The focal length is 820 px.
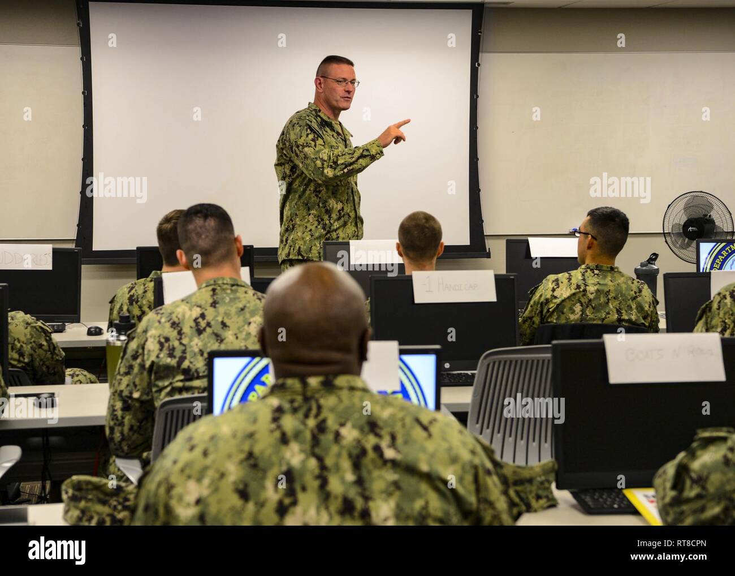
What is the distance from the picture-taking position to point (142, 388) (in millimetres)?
2105

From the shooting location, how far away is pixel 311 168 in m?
4.02

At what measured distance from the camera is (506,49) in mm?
6457

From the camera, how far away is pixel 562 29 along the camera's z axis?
651 centimetres

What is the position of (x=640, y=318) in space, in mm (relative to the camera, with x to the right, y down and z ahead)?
(1064, 118, 3172)

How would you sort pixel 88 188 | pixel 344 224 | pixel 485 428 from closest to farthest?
pixel 485 428 < pixel 344 224 < pixel 88 188

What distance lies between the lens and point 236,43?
19.8ft

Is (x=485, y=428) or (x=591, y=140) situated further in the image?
(x=591, y=140)

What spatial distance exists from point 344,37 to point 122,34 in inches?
63.8

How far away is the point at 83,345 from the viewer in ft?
13.0

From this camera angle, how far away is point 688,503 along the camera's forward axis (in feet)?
4.20

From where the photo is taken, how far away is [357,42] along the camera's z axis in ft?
20.3

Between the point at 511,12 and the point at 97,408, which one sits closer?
the point at 97,408

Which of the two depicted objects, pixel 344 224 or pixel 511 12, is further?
pixel 511 12

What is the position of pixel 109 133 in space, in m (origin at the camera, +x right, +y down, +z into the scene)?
(-1.87, -1.12, 5.92)

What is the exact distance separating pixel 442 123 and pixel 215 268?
4.34m

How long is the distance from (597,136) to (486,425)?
4805mm

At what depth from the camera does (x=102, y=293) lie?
607 cm

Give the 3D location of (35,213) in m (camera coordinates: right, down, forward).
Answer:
(-2.41, -0.54, 5.92)

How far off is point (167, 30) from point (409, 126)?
1939mm

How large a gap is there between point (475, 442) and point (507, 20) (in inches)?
230

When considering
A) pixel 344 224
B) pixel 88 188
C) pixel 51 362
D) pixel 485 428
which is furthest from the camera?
pixel 88 188
